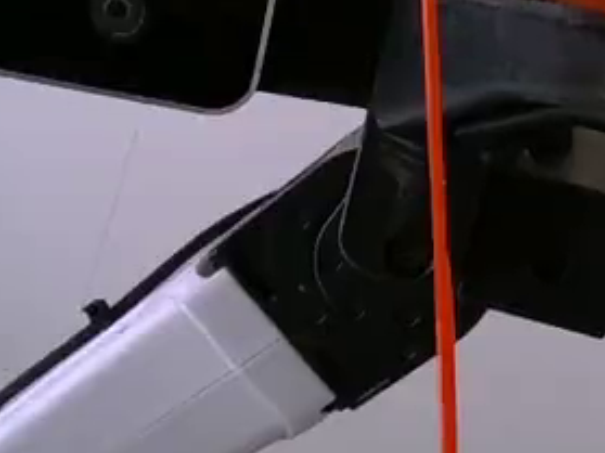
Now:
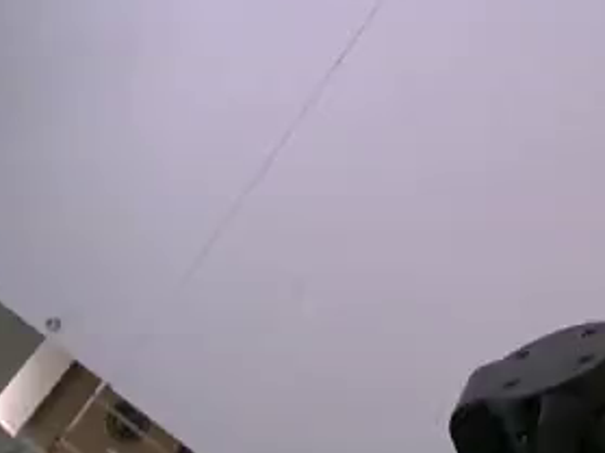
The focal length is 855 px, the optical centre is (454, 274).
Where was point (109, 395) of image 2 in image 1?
hidden
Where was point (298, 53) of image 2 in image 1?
hidden
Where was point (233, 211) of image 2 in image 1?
[114, 203]
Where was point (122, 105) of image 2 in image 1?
out of view
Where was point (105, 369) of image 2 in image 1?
hidden
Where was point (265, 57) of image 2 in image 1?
hidden
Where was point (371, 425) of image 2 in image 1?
hidden
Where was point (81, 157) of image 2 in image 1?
out of view
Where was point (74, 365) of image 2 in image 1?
hidden
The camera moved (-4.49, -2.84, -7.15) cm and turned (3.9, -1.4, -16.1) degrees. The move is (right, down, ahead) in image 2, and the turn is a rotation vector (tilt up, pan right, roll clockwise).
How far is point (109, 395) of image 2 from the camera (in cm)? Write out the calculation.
Same point in image 1: hidden, so can't triangulate
Estimated depth ≈ 267.1 cm
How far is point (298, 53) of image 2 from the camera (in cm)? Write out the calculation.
Same point in image 1: hidden, so can't triangulate
Estimated depth ≈ 82.4 cm
